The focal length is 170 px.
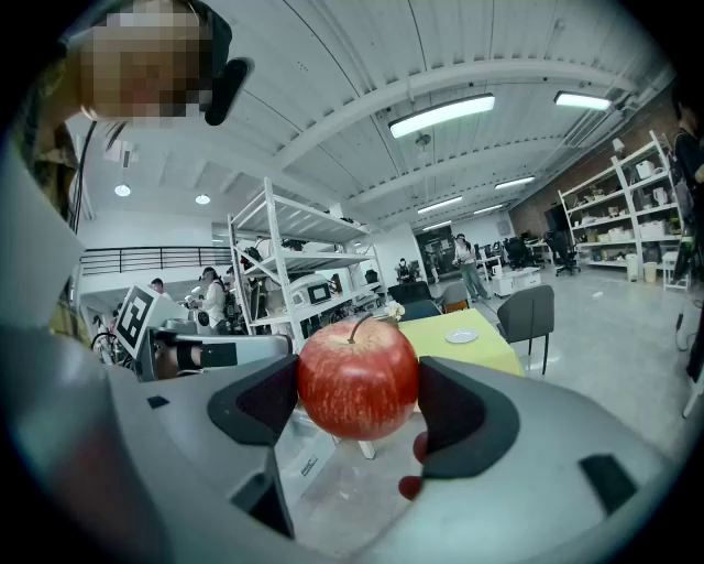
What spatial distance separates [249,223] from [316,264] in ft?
3.006

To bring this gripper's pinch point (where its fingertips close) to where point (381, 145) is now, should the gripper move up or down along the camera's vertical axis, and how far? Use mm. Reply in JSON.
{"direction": "up", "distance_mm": 2005}

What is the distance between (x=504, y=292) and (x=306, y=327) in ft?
12.811

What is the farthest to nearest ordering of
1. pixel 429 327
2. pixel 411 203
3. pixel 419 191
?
pixel 411 203 > pixel 419 191 > pixel 429 327

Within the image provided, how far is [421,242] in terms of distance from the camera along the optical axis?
5.917 meters

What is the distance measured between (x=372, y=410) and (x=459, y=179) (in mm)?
4928

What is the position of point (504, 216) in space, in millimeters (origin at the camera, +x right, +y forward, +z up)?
(5145, 4464, 2114)

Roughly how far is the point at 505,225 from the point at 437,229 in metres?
2.496

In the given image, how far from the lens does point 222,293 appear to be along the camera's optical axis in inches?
87.60

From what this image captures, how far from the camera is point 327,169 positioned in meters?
2.394

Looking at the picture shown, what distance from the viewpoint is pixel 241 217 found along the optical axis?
4.066 feet

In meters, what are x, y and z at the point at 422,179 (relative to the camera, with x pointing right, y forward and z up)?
(1.331, 2.930, 1.973)

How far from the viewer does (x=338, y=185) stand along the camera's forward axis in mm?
2949

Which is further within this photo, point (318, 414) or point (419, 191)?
point (419, 191)

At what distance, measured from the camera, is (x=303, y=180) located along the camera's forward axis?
2297 millimetres

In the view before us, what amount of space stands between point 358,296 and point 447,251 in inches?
171.29

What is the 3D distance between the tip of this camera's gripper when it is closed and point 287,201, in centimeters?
141.1

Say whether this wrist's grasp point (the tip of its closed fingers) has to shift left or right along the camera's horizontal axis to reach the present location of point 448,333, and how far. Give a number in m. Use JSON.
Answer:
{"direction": "right", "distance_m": 0.489}

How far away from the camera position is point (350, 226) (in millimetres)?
2149

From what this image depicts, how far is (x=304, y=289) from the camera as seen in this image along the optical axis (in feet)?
4.416

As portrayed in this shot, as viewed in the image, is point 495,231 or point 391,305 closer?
point 391,305

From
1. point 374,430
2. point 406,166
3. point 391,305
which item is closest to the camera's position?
point 374,430

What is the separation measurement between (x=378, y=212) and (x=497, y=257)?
12.532 ft

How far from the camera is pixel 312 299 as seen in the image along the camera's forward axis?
137.0 cm

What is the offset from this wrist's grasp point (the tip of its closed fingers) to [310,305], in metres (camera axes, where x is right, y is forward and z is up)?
(-0.378, 1.242, -0.186)

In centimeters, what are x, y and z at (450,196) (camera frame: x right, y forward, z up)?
(292.8, 449.6, 251.5)

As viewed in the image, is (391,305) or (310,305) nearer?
(391,305)
